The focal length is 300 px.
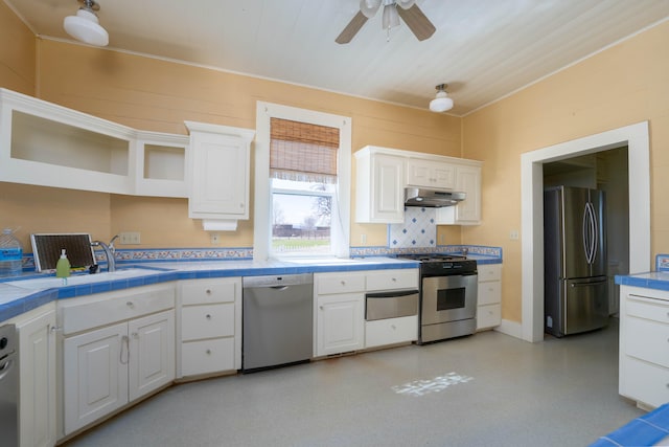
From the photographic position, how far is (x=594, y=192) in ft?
12.2

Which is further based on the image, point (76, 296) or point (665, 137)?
point (665, 137)

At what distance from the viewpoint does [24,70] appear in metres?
2.34

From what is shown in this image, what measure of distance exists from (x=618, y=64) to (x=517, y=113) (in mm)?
980

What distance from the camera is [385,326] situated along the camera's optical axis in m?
3.08

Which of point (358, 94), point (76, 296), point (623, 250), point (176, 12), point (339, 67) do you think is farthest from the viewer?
point (623, 250)

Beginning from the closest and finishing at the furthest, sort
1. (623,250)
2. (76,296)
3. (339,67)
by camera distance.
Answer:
(76,296)
(339,67)
(623,250)

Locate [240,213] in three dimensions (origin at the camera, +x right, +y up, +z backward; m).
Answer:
(-0.89, 0.10, -2.83)

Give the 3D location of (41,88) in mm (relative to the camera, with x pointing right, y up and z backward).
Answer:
(-2466, 1134, -2496)

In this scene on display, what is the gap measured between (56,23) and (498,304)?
203 inches

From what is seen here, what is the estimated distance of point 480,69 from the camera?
309 centimetres

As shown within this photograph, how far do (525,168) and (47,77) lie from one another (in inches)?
189

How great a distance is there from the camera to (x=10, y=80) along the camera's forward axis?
85.8 inches

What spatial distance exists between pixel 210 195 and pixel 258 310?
1.12 metres

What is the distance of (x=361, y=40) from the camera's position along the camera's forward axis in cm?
261

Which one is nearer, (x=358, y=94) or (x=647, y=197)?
(x=647, y=197)

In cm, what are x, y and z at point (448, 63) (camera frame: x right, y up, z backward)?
(114, 160, -296)

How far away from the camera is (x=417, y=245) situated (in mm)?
3975

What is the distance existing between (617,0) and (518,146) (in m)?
1.58

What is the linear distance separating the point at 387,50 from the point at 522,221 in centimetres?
245

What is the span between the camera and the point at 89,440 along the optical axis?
1766 mm

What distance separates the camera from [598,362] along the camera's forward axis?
284 cm
